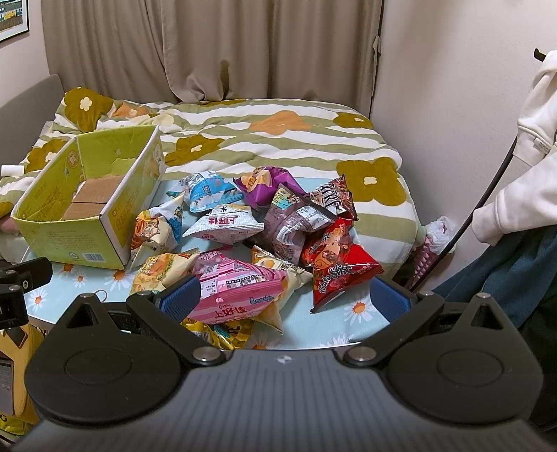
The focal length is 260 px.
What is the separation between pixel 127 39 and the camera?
43.32 inches

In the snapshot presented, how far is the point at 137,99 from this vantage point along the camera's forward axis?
4.714 feet

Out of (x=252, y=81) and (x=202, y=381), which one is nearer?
(x=202, y=381)

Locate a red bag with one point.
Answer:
(338, 265)

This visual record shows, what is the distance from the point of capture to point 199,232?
0.376 meters

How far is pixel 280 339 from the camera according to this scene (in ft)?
1.097

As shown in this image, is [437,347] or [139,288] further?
[139,288]

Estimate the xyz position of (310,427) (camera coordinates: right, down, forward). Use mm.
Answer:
(6, 36, 37)

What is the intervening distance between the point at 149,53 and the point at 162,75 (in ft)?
0.567

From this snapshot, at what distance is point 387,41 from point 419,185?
85.0 cm

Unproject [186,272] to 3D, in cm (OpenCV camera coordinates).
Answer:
(-12.5, 6.4, 34.2)

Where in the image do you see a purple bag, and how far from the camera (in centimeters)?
(263,182), 44.7 centimeters

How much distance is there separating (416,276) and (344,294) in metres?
0.742

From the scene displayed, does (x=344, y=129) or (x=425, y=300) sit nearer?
(x=425, y=300)

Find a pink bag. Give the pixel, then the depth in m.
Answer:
(236, 293), 0.259 m

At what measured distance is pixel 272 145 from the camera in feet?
3.415

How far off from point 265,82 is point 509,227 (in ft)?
4.981

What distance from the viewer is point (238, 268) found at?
284mm

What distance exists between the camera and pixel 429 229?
87.6cm

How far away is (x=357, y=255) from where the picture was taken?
342 mm
